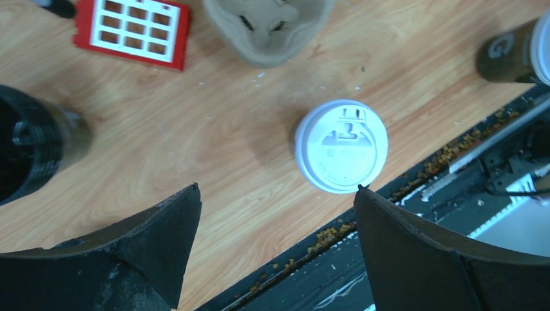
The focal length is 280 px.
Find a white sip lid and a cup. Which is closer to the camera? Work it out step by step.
White sip lid: at (340, 138), depth ≈ 25.5 cm
Cup: at (512, 61), depth ≈ 33.6 cm
Compare the depths: 25.5 < 33.6
Answer: white sip lid
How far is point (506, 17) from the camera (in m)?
0.393
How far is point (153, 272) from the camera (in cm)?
9.2
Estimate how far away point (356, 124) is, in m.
0.255
